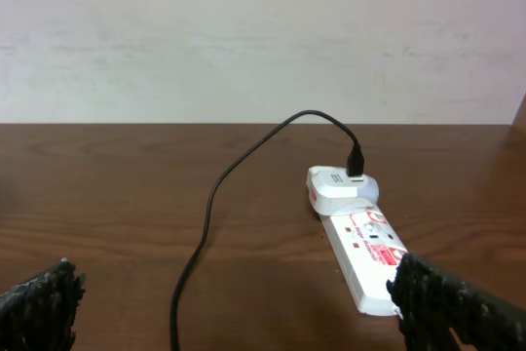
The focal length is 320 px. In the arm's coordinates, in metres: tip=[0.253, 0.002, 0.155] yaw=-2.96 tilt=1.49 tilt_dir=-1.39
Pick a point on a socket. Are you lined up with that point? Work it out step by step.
Socket: at (362, 254)
Spot straight below the gripper: below the image
Offset right in the image: about 0.123 m
Offset up in the image: about 0.152 m
Image right, in the arm's axes = (cos(yaw), sin(yaw)) = (cos(-2.96), sin(-2.96)) = (-0.984, -0.181)
Image up, in the arm's axes = (-sin(yaw), cos(yaw)) = (0.181, -0.984)
Move = offset right * image right + offset up * image up = 0.123 * (-0.984, -0.181) + 0.152 * (0.181, -0.984) = (-0.094, -0.172) m
Target = tip + move = (0.253, 0.002) + (-0.094, -0.172) = (0.159, -0.170) m
Length of the move = sqrt((-0.094)^2 + (-0.172)^2) = 0.196 m
Lined up (within 0.02 m)? 0.196 >= 0.02, so no
